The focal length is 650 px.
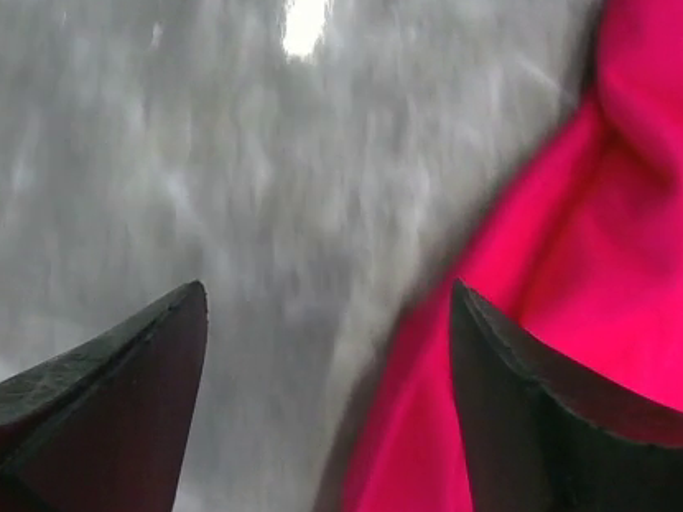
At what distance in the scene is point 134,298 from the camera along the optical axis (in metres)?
0.19

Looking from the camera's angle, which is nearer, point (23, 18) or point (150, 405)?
point (150, 405)

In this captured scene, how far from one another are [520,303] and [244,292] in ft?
0.29

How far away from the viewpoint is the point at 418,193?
0.650 ft

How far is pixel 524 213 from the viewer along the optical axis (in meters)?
0.20

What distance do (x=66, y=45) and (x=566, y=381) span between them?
0.14 m

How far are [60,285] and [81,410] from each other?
10.8cm

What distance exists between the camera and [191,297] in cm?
13.6

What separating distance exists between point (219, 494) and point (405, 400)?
0.07m

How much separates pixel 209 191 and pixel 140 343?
3.26 inches

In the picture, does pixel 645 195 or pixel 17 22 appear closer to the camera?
pixel 17 22

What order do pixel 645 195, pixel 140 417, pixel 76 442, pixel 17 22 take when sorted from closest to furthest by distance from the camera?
pixel 76 442 → pixel 140 417 → pixel 17 22 → pixel 645 195

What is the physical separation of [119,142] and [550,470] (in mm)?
140

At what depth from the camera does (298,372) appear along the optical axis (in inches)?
8.13

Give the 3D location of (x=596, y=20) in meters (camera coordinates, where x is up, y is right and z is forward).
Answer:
(0.073, 0.079, 0.196)

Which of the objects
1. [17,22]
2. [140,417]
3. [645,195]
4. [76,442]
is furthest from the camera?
[645,195]

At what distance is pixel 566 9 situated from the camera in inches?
7.56

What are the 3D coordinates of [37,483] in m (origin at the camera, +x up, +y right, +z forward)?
(-0.024, -0.033, 0.071)

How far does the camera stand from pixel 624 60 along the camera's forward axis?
0.19m

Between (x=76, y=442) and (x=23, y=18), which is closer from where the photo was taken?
(x=76, y=442)

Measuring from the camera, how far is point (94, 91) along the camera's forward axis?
16.6 cm

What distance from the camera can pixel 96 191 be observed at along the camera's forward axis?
174 millimetres

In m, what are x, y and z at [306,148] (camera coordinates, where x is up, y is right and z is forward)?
(0.031, -0.010, 0.185)
